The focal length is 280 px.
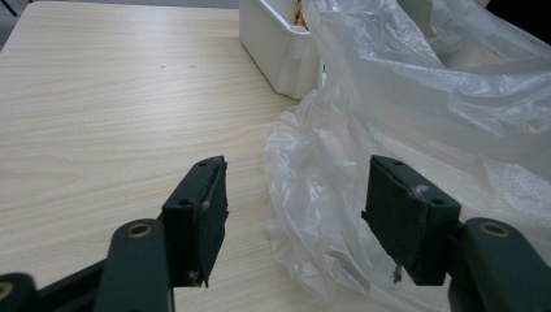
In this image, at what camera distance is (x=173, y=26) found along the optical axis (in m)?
0.408

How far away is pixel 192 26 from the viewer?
42.0 cm

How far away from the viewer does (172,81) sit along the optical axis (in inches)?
12.02

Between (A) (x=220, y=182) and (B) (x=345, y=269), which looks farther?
(B) (x=345, y=269)

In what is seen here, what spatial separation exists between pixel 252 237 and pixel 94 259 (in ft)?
0.307

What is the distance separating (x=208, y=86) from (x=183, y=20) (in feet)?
0.635

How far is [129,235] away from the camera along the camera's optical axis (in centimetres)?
6.6

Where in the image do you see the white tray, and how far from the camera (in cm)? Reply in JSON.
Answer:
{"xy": [276, 44], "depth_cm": 28.4}

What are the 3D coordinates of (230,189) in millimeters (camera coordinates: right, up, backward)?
(-33, -26, -214)

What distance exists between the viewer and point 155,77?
305 millimetres

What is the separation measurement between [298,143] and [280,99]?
111 millimetres

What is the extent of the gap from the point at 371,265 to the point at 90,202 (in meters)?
0.180

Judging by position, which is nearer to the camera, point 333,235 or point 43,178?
point 333,235

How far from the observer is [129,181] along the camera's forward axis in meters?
0.202

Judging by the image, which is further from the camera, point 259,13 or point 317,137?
point 259,13

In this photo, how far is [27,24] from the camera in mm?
340

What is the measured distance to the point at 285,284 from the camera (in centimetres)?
17.0

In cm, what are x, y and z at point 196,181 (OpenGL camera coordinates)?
(-2.3, -0.8, -8.4)
